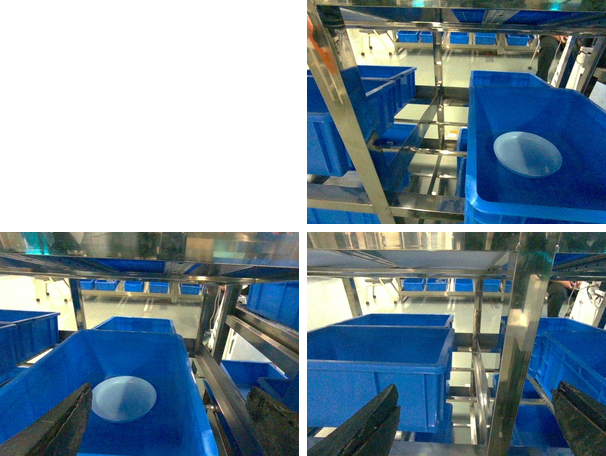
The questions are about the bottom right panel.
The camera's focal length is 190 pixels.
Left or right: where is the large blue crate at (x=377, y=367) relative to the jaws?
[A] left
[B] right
[A]
